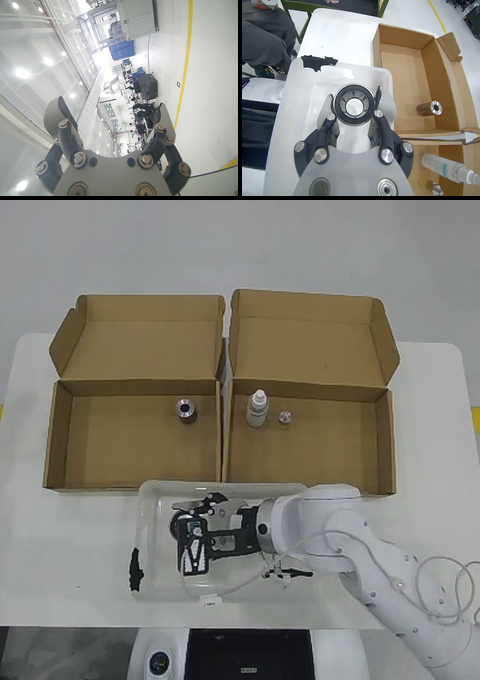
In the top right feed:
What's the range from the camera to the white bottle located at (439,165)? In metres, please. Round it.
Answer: ~0.18 metres
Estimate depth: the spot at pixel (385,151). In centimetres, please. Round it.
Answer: ~6 centimetres
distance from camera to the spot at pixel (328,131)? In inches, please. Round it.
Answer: ~3 inches
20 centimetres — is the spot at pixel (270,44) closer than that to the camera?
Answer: no
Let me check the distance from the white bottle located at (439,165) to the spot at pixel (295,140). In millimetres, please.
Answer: ~342 millimetres
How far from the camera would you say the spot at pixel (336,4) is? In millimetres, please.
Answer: ~627 millimetres
